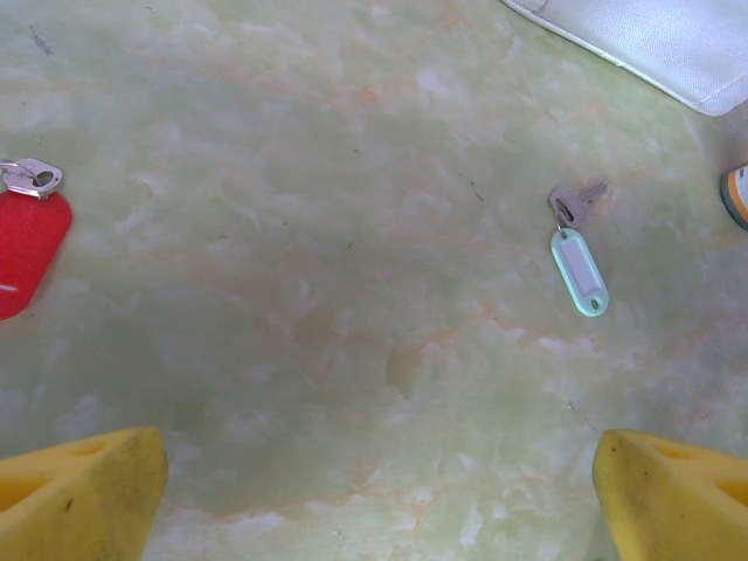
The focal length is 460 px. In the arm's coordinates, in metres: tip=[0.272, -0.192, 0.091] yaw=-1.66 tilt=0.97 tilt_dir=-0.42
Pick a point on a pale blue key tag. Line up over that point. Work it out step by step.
Pale blue key tag: pixel (573, 256)
Going straight down, the gripper lands at: (287, 439)
Error right in the picture ~ 0.143 m
Error up in the picture ~ 0.094 m
Picture right, in the arm's axes = (cos(yaw), sin(yaw)) = (cos(-1.66), sin(-1.66)) = (-0.089, -0.996)
Picture up, in the arm's axes = (-sin(yaw), cos(yaw)) = (0.996, -0.089)
Move = error right * picture right + error up * picture up = 0.143 * (-0.089, -0.996) + 0.094 * (0.996, -0.089) = (0.081, -0.151) m
New position = tip + move = (0.272, -0.192) + (0.081, -0.151) = (0.353, -0.343) m
Length of the move = sqrt(0.081**2 + (-0.151)**2) = 0.171 m
Lined up before moving (within 0.02 m)? 0.171 >= 0.02, so no
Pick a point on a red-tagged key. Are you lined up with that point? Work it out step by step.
Red-tagged key: pixel (35, 213)
Going straight down, the gripper lands at: (287, 439)
Error right in the picture ~ -0.089 m
Error up in the picture ~ 0.065 m
Picture right, in the arm's axes = (cos(yaw), sin(yaw)) = (cos(-1.66), sin(-1.66)) = (-0.089, -0.996)
Picture up, in the arm's axes = (-sin(yaw), cos(yaw)) = (0.996, -0.089)
Move = error right * picture right + error up * picture up = -0.089 * (-0.089, -0.996) + 0.065 * (0.996, -0.089) = (0.073, 0.083) m
New position = tip + move = (0.272, -0.192) + (0.073, 0.083) = (0.345, -0.109) m
Length of the move = sqrt(0.073**2 + 0.083**2) = 0.111 m
Lined up (within 0.02 m)? 0.111 >= 0.02, so no
